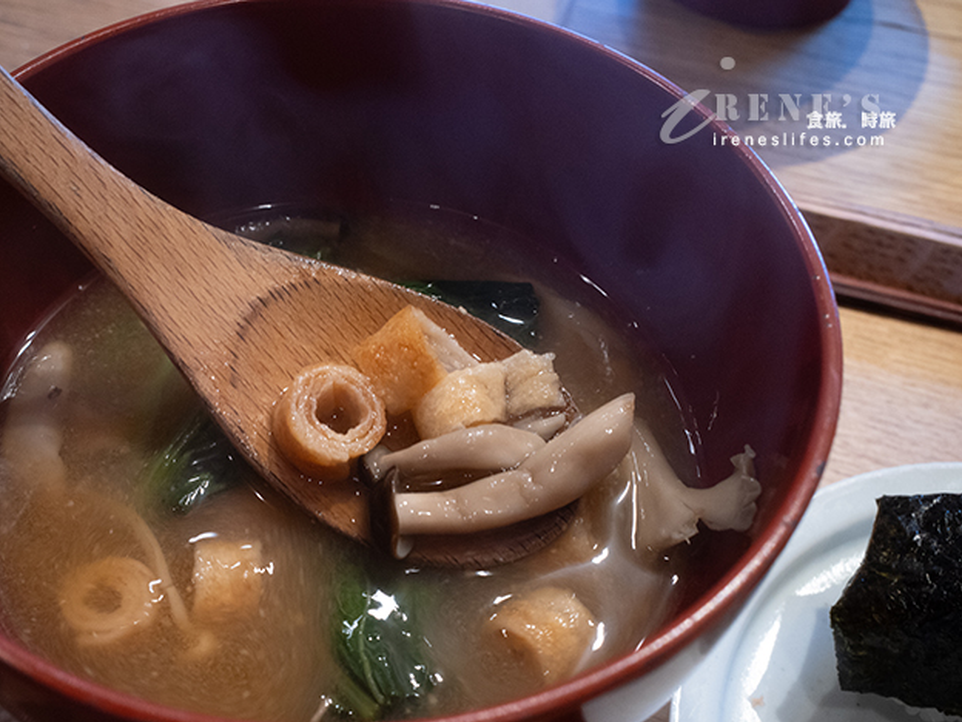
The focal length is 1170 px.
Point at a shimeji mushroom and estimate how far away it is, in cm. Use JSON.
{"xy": [515, 483], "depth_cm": 14.9}
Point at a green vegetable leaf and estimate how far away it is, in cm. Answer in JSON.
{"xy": [380, 645], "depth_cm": 14.4}
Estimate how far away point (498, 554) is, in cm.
15.1
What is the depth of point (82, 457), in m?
0.16
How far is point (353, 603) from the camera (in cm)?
14.8
